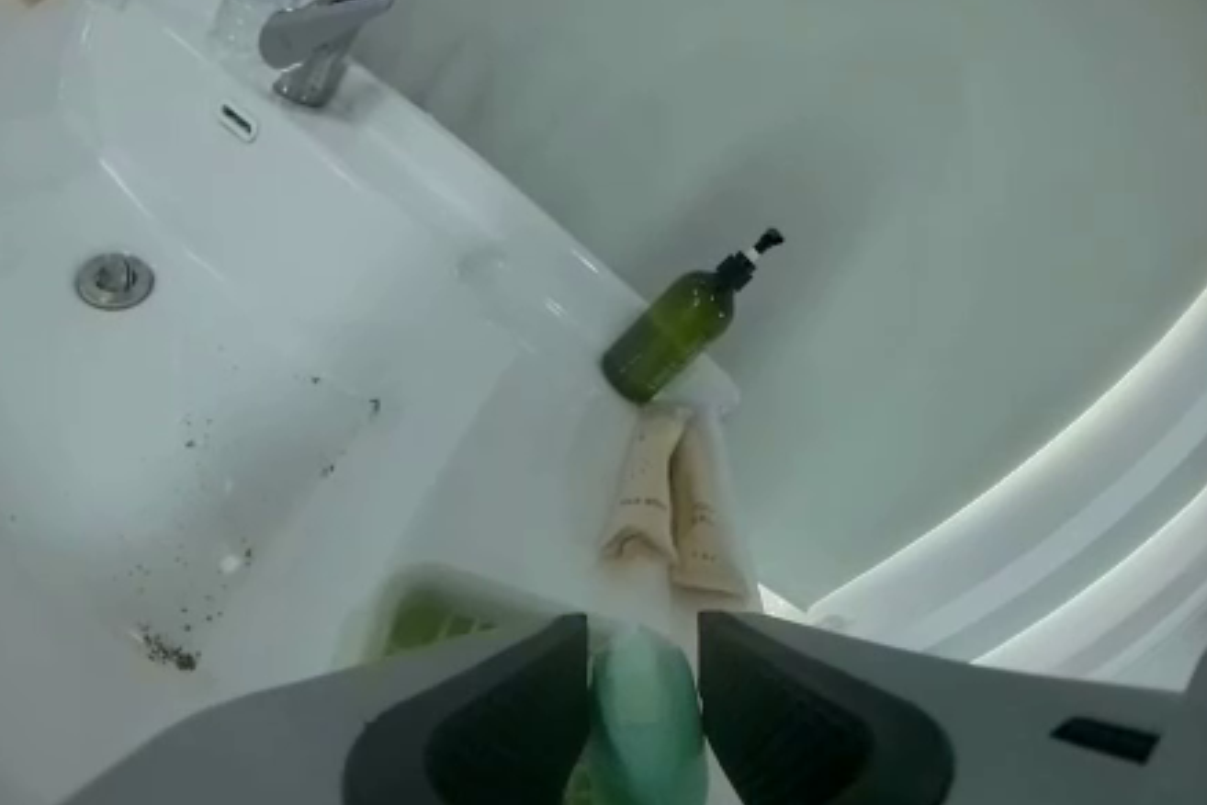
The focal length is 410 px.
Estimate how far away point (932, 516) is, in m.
0.853
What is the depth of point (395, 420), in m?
0.277
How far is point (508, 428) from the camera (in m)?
0.234
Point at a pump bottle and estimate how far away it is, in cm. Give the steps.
Pixel: (671, 334)
Endpoints: (670, 283), (720, 333)
Span in the image = √((720 − 670)² + (333 − 283)²) = 71 px
Real span ≈ 5.9 cm
Distance = focal length × real span / span in the image = 410 × 5.9 / 71 = 34.1 cm
